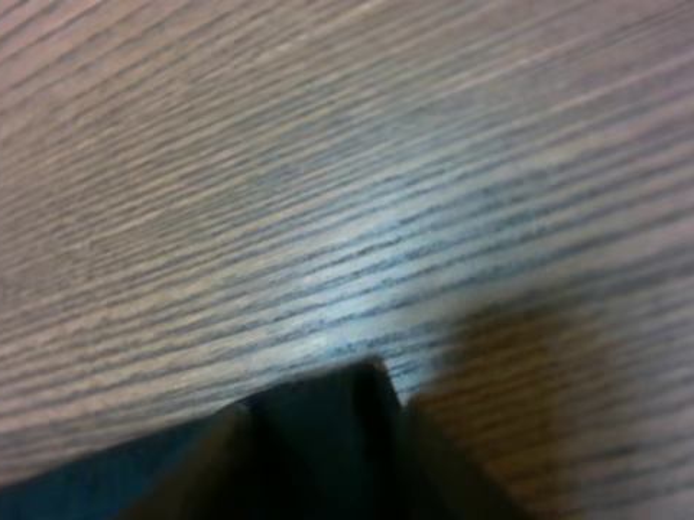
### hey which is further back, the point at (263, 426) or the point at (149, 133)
The point at (149, 133).

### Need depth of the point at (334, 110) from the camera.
11.9 cm.

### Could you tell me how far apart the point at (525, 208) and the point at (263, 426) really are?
7.7 cm.

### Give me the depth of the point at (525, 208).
10.6 cm.

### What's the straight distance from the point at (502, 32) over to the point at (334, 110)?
4.4 cm.

